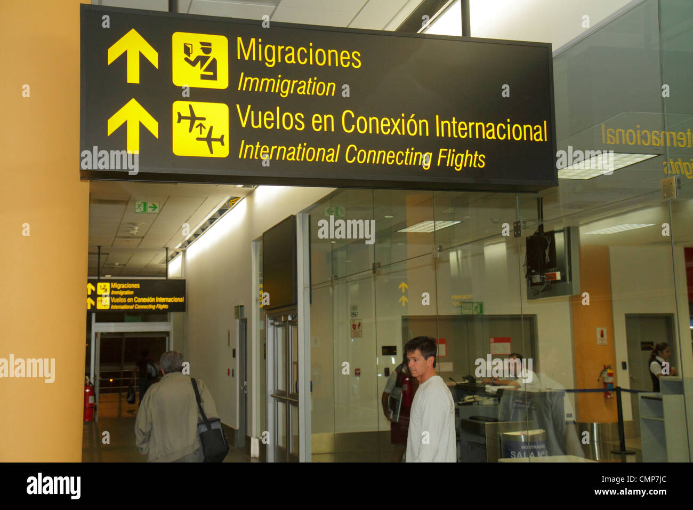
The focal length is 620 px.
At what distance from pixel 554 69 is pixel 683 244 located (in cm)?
152

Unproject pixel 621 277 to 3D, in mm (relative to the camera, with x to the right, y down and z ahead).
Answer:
(1537, 126, 3439)

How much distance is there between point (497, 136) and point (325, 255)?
495 cm

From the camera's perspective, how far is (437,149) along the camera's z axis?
2.91m

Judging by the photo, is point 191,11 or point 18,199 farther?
point 191,11

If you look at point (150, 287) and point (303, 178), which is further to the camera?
point (150, 287)

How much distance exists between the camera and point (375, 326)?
6352 millimetres

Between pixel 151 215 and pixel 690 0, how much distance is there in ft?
35.6

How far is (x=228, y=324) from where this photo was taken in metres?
12.4

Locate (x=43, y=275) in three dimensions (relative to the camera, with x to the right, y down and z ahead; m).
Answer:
(-1.18, 0.08, 2.41)

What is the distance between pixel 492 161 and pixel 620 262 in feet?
3.53

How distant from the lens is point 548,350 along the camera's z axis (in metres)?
3.99

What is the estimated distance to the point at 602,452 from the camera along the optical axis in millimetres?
3541

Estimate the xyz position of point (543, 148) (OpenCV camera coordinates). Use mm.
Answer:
(974, -529, 3049)

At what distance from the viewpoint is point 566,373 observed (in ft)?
12.6

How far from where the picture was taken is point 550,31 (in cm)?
399

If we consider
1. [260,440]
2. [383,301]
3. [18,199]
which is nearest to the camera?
[18,199]

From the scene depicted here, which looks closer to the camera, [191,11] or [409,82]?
[409,82]

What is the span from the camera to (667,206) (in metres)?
3.20

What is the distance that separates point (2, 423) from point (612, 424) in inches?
120

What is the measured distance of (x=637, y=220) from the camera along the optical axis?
11.0 feet

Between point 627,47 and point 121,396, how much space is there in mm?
22315

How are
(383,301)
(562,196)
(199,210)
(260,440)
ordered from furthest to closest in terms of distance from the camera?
(199,210) > (260,440) > (383,301) > (562,196)
